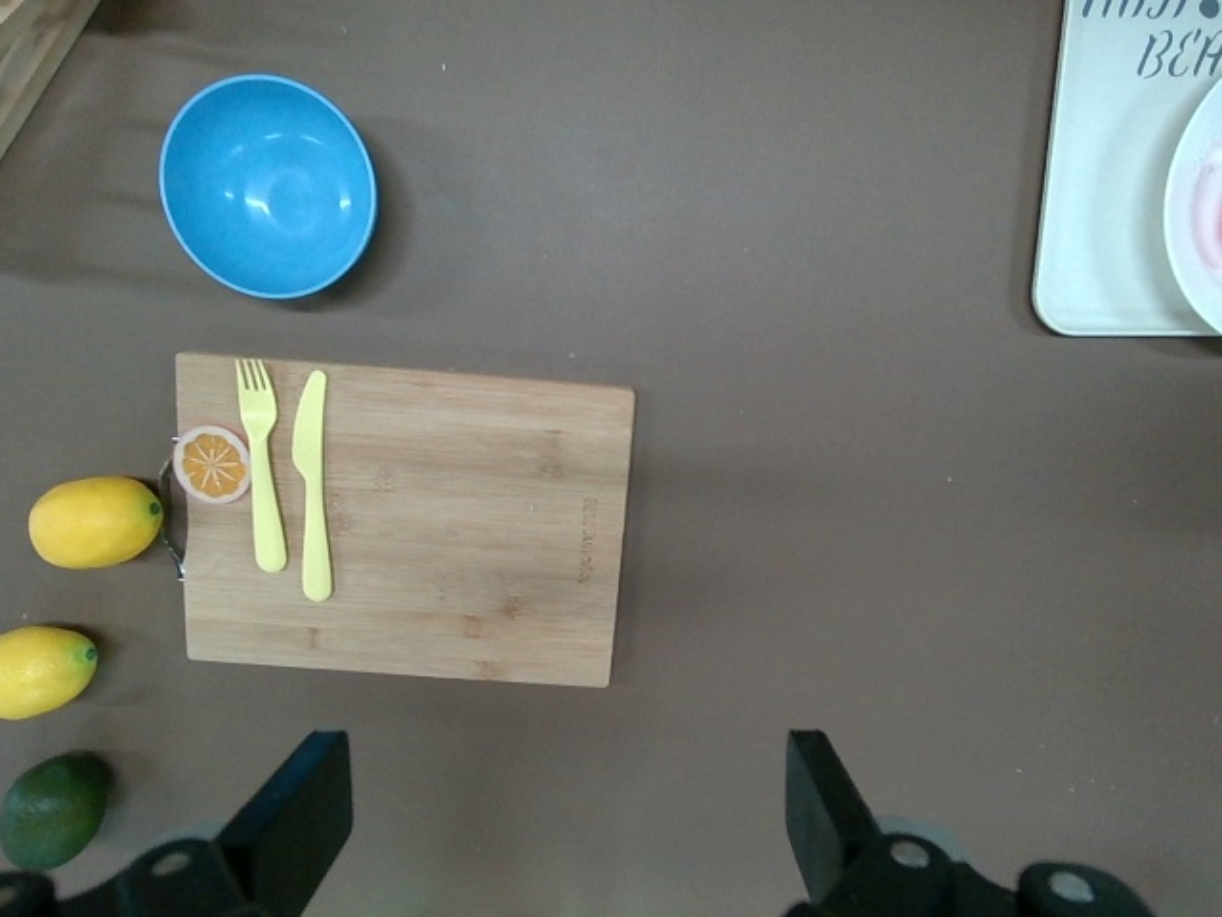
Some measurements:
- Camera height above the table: 56 cm
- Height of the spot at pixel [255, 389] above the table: 2 cm
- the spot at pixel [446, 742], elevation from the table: 0 cm
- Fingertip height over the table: 41 cm
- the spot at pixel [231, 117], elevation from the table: 4 cm
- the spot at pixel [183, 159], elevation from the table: 5 cm
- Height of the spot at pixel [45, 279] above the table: 0 cm
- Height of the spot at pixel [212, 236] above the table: 4 cm
